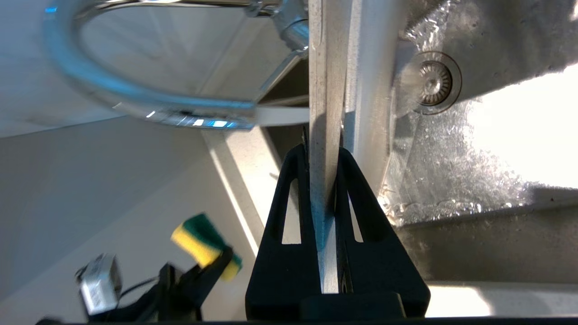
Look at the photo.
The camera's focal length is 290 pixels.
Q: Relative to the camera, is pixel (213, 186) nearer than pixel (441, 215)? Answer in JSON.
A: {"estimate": false}
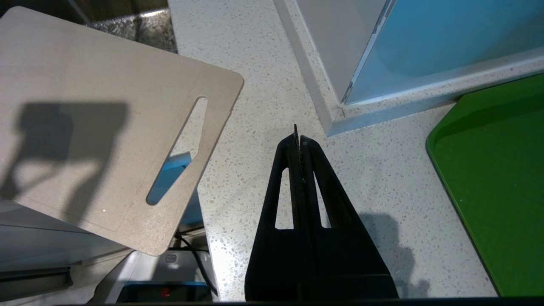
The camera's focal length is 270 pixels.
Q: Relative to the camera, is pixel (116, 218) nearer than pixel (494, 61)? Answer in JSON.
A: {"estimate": true}
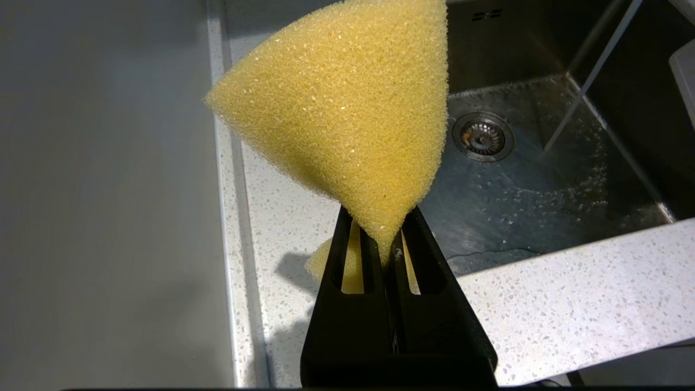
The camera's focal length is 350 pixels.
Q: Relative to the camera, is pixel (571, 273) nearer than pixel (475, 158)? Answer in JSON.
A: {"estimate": true}
